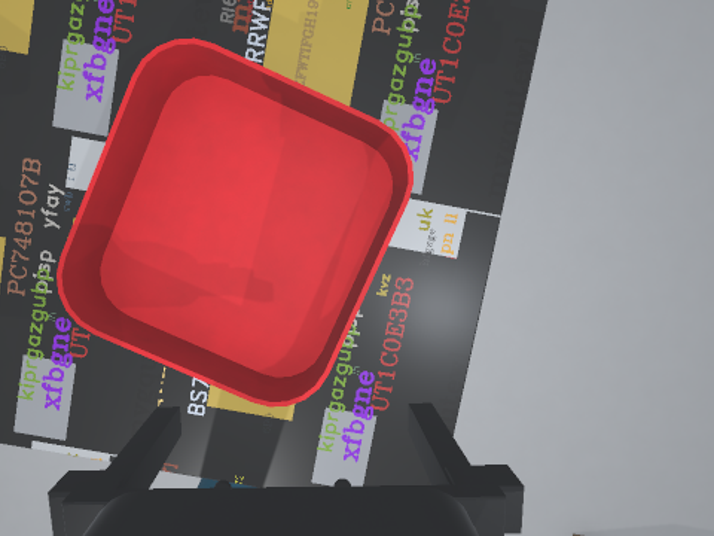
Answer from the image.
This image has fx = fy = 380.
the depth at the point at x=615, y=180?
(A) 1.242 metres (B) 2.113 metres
(A) 1.242 metres
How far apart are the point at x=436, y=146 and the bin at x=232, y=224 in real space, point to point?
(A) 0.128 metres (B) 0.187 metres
(B) 0.187 metres
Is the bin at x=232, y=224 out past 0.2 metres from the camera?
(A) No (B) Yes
(B) Yes
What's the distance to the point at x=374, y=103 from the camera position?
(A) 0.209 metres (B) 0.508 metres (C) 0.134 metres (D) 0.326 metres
(D) 0.326 metres
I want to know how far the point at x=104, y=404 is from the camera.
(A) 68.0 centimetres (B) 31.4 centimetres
(B) 31.4 centimetres
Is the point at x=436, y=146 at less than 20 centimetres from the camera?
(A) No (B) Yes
(A) No
